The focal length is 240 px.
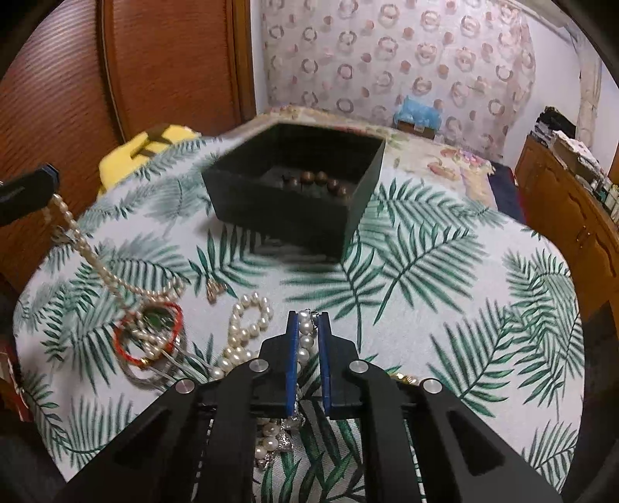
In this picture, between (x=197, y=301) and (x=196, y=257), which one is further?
(x=196, y=257)

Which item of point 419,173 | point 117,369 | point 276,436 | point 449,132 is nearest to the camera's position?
point 276,436

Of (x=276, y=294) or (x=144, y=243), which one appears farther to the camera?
(x=144, y=243)

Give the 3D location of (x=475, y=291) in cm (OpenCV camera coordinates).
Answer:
(13.9, 2.6, 16.2)

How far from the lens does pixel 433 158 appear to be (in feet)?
3.106

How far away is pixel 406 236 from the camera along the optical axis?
20.1 cm

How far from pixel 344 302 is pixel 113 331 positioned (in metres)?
0.190

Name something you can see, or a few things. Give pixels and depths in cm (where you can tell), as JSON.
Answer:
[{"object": "thin pearl necklace", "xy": [88, 251]}, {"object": "silver bangle", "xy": [139, 377]}, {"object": "red cord bangle", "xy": [149, 336]}, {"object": "small gold charm", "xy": [215, 288], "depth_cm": 17.0}, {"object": "brown bead bracelet", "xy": [321, 181]}, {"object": "black open box", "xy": [278, 221], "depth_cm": 18.1}]

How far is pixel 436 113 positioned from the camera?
1426 millimetres

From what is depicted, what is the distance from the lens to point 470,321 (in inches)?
5.75

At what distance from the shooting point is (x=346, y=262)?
7.25 inches

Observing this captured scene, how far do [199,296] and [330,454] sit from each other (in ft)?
0.460

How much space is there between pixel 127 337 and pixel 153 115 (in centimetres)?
97.6

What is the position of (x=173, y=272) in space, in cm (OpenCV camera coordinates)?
(-11.5, 1.0, 18.0)

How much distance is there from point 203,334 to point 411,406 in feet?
0.443

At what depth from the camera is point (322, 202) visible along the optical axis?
0.148 meters

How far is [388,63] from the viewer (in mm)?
1310

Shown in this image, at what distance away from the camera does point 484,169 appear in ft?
3.023
